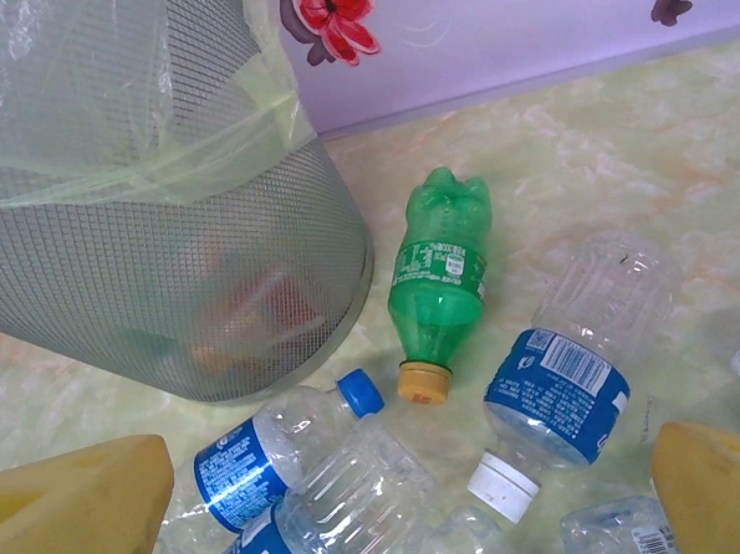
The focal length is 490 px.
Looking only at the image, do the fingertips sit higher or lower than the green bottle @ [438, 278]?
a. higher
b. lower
b

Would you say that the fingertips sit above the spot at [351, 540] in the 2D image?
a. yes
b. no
a

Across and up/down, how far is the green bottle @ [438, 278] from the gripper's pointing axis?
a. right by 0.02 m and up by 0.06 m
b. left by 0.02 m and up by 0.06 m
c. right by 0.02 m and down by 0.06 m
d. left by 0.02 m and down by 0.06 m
c

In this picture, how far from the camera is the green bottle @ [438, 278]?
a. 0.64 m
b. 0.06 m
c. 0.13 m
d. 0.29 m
d

